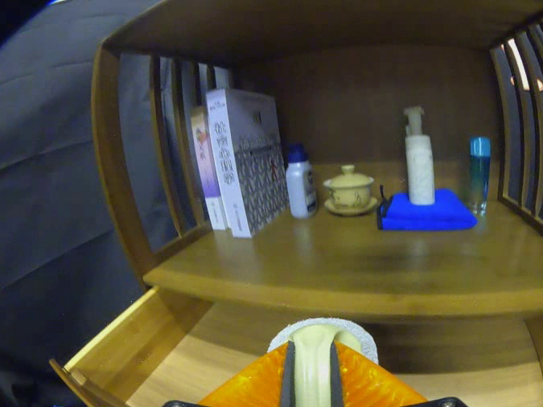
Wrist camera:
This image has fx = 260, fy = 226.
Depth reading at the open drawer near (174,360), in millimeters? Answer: 277 millimeters
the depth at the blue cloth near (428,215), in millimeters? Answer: 311 millimeters
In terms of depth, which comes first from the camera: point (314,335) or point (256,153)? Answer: Point (314,335)
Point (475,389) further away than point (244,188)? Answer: No
